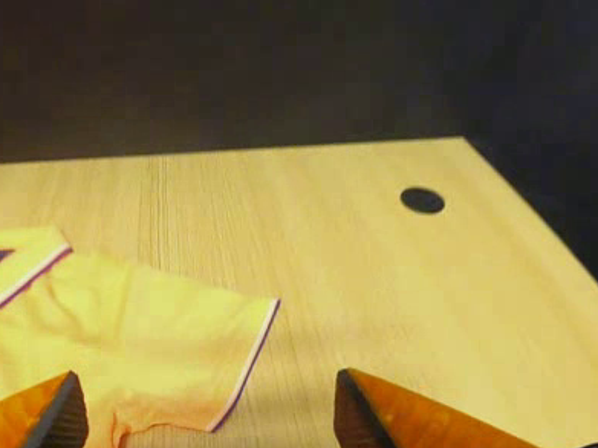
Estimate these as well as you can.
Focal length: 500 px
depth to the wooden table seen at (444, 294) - 45cm
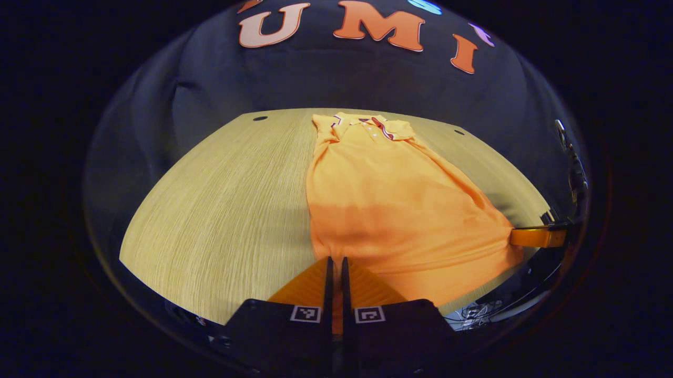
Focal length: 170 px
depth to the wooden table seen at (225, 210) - 19cm
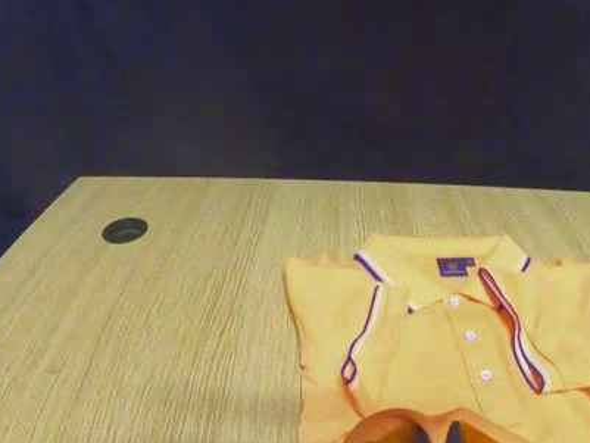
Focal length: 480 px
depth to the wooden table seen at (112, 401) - 32cm
